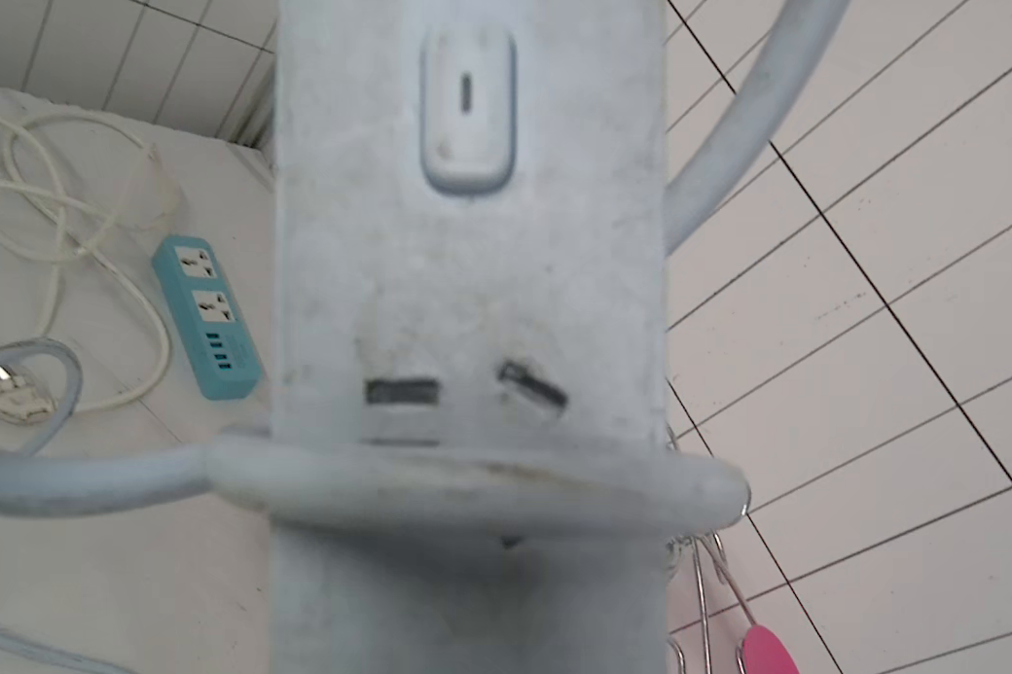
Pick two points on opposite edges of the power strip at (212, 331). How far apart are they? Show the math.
Actual span: about 16.3 cm
Opposite edges: (175, 236), (239, 398)
Span in the image = sqrt((239 - 175)^2 + (398 - 236)^2) = 174 px
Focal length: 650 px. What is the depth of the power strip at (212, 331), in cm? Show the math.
Distance = focal length * actual span / span in the image = 650 * 16.3 / 174 = 60.9 cm
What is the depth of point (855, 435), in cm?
47.2
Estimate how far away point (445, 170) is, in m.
0.079
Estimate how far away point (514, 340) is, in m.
0.079
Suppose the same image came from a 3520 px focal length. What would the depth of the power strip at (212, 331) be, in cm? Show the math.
Distance = focal length * actual span / span in the image = 3520 * 16.3 / 174 = 329.7 cm
